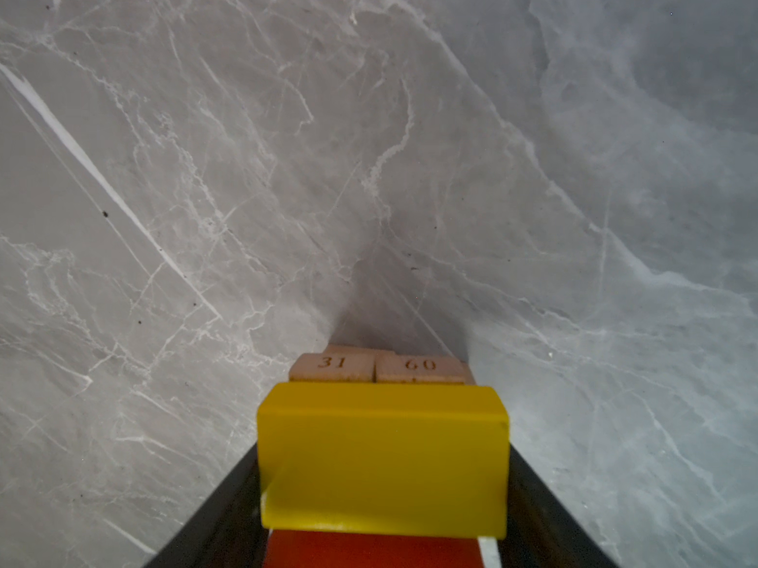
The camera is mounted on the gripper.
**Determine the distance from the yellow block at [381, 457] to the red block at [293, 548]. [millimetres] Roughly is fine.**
Close to 37 millimeters.

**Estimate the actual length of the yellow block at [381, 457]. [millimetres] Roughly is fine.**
I make the yellow block at [381, 457] about 60 millimeters.

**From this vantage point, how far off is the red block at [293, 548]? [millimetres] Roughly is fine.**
The red block at [293, 548] sits about 87 millimeters away.

